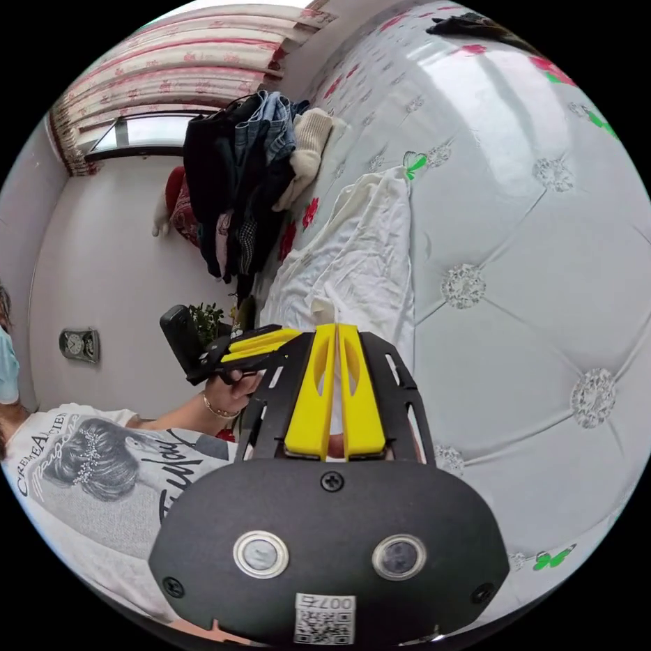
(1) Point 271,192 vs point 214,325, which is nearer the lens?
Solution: point 271,192
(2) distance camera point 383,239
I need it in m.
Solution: 0.222
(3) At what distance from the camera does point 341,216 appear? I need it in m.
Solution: 0.317
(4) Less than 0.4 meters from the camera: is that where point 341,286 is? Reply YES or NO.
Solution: YES
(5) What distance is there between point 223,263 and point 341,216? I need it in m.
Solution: 0.659
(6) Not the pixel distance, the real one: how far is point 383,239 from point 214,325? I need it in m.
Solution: 1.366
